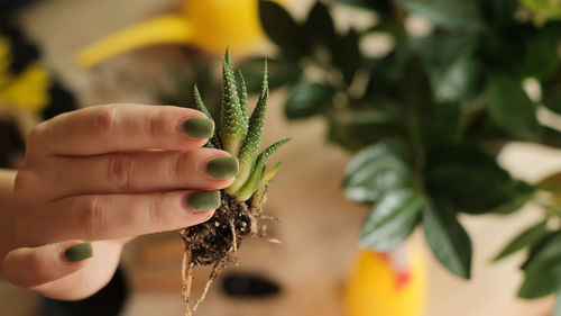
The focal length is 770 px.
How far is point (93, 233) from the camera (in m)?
0.307
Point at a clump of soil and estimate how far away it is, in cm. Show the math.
Pixel: (218, 241)
Endpoints: (182, 295), (250, 199)
Apparent span = √((250 - 182)² + (295 - 199)²) = 118 px
Actual span ≈ 4.7 cm
Distance from the camera = focal length · actual span / apparent span = 770 · 4.7 / 118 = 30.7 cm
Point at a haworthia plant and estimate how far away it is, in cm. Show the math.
Pixel: (242, 134)
Endpoints: (227, 50), (256, 202)
Apparent span = √((256 - 227)² + (202 - 50)²) = 155 px
Actual span ≈ 6.0 cm
Distance from the camera = focal length · actual span / apparent span = 770 · 6.0 / 155 = 29.8 cm
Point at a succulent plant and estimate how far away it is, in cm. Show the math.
Pixel: (241, 189)
Endpoints: (190, 313), (266, 63)
Apparent span = √((266 - 190)² + (313 - 63)²) = 261 px
Actual span ≈ 10.2 cm
Distance from the camera = focal length · actual span / apparent span = 770 · 10.2 / 261 = 30.1 cm
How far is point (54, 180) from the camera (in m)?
0.314
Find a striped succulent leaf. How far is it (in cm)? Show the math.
Pixel: (251, 137)
Endpoints: (235, 193), (266, 62)
Apparent span = √((266 - 235)² + (193 - 62)²) = 135 px
Actual span ≈ 5.2 cm
Distance from the camera = focal length · actual span / apparent span = 770 · 5.2 / 135 = 29.7 cm
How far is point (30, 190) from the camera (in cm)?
32.0
